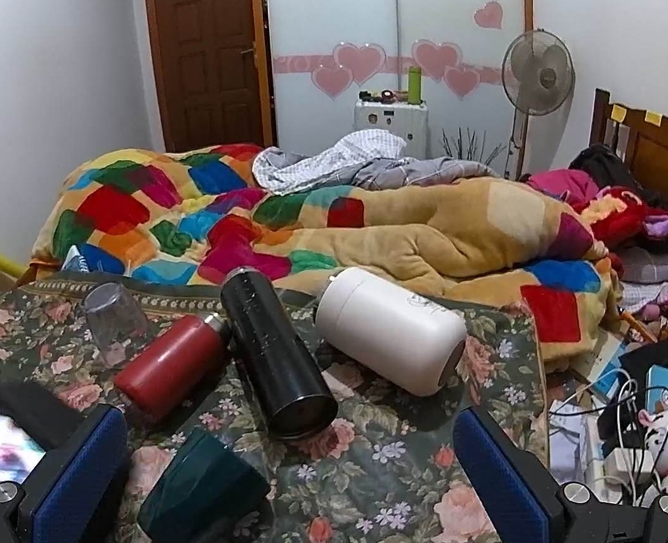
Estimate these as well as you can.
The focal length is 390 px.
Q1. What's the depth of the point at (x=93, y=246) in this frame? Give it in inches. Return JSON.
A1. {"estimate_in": 26.8}

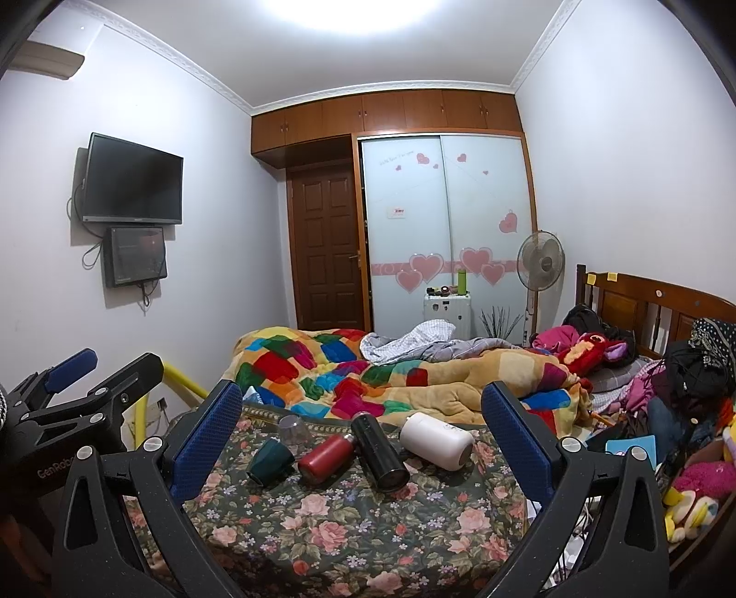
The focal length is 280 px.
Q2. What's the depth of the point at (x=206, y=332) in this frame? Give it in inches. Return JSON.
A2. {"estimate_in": 70.2}

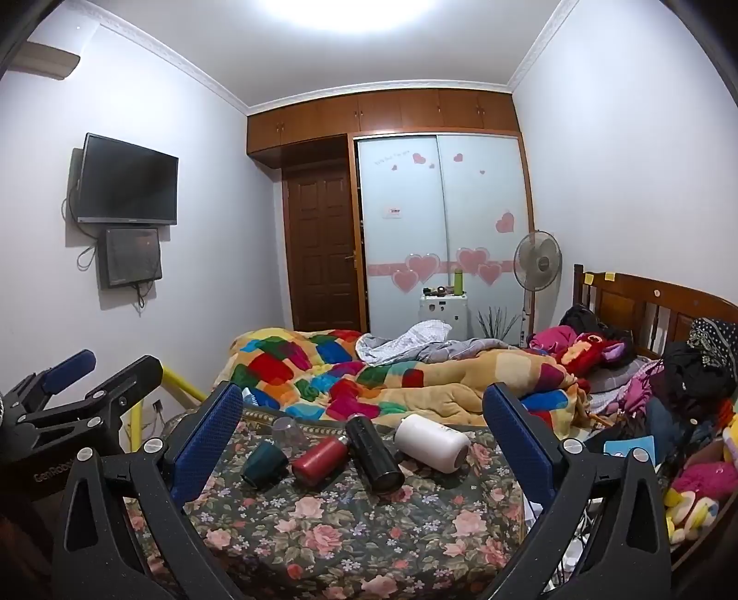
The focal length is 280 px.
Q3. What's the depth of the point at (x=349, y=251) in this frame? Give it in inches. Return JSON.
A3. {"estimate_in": 117.7}

